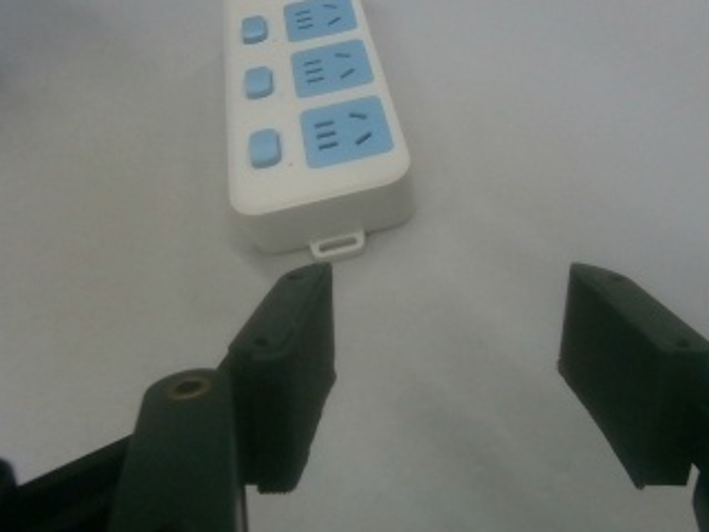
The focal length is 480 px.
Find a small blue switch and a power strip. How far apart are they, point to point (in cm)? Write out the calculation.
Small blue switch: pixel (264, 138), depth ≈ 19.4 cm
Power strip: pixel (317, 149), depth ≈ 19.0 cm
Difference in the image plane ≈ 2.3 cm
Depth difference = 19.4 − 19.0 = 0.4 cm
Distance = √(difference in the image plane² + depth difference²) = √(2.3² + 0.4²) = 2.3 cm
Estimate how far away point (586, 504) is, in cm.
14.6
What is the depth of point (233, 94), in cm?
21.5
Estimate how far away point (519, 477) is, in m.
0.151
